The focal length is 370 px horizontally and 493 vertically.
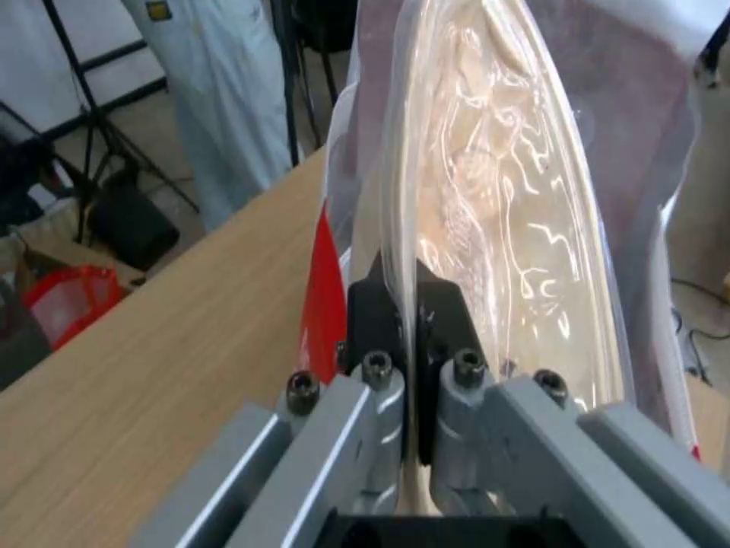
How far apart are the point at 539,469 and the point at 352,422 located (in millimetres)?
38

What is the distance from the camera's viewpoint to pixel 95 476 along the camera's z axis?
406mm

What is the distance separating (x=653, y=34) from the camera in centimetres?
25.9

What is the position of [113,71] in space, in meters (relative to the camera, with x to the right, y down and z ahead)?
(-1.532, -0.937, 2.249)

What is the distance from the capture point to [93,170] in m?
1.922

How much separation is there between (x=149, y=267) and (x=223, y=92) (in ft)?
3.195

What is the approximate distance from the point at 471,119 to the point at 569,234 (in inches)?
2.54

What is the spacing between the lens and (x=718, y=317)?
1.402 metres

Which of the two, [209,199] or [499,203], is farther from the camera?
[209,199]

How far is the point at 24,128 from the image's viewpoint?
1993mm

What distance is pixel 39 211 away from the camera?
1.544 metres

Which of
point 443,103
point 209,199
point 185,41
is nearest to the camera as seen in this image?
point 443,103

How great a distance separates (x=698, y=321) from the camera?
1401 mm

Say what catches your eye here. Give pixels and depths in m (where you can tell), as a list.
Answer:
- bag (323,312)
- bowl (493,189): 0.180 m

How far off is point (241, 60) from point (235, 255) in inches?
19.48

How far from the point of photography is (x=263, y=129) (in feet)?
3.330

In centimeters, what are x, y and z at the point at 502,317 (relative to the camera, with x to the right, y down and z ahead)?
(6.7, 1.5, 17.9)

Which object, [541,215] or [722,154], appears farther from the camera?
[722,154]
